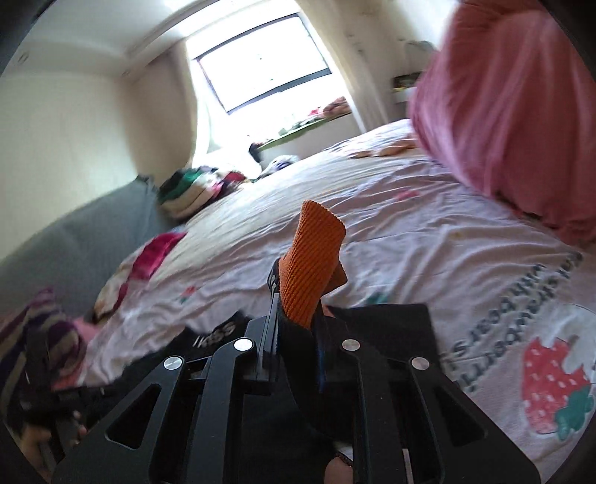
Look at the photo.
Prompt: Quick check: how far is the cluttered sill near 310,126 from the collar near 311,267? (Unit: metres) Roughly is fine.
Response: 2.9 m

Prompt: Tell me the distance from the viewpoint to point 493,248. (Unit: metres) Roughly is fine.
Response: 0.2 m

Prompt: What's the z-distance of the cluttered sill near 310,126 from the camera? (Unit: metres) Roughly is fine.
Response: 2.6 m

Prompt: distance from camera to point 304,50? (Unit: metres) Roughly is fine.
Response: 2.6 m

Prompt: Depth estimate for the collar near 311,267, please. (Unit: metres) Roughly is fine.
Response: 0.1 m

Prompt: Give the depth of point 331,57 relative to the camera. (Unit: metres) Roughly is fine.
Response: 2.1 m

